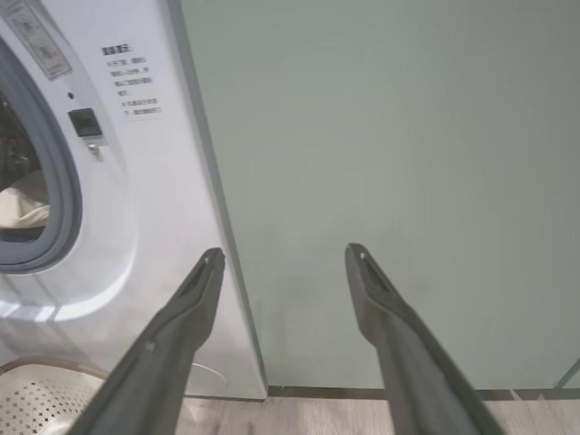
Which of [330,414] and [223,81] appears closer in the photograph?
[223,81]

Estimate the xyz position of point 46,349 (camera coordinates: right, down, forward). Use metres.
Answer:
(-0.380, 0.207, 0.443)

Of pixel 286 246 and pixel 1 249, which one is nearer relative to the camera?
pixel 286 246

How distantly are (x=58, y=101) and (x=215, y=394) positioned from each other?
46.7cm

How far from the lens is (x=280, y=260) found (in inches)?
11.76

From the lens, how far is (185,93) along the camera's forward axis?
0.21 m

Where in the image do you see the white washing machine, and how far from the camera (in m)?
(159, 181), 0.254 m

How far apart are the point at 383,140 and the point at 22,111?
0.30 meters

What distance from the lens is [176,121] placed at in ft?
0.73

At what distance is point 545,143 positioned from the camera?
0.726 ft

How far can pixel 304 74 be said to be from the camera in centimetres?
20.1

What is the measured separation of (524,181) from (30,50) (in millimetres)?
404

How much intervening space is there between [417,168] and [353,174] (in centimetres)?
5.1

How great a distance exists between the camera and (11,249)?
1.229ft

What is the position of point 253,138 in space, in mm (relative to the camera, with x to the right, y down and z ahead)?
(-28, -61, 228)

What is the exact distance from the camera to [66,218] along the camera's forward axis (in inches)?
12.17

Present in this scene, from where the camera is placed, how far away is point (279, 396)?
521 mm

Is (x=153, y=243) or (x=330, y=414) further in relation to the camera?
(x=330, y=414)
